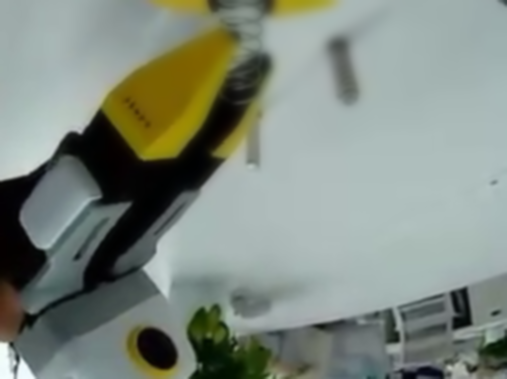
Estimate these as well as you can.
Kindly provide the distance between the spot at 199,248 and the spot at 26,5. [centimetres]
Approximately 48.5 cm

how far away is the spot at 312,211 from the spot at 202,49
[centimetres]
Approximately 40.7 cm

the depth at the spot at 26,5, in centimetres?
Approximately 21.2 cm

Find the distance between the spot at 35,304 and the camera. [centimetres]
Approximately 12.6 cm

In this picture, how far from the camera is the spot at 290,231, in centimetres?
Approximately 56.4 cm

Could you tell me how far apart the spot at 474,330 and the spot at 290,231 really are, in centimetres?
Approximately 279.6 cm

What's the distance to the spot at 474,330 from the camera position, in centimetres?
Approximately 244.8 cm

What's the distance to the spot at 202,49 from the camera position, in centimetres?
Approximately 11.1 cm

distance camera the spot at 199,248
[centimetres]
Approximately 62.7 cm

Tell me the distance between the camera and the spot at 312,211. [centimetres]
Approximately 49.9 cm

